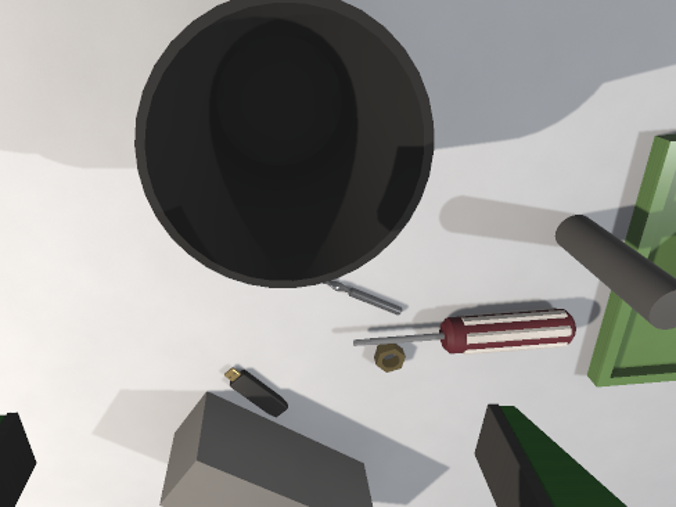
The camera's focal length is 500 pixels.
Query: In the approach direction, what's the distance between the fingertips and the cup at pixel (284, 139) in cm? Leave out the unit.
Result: 16.1
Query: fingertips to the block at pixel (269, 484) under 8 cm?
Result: No.
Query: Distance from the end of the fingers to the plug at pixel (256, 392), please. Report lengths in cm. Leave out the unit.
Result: 20.5
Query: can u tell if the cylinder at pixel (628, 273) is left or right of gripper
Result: right
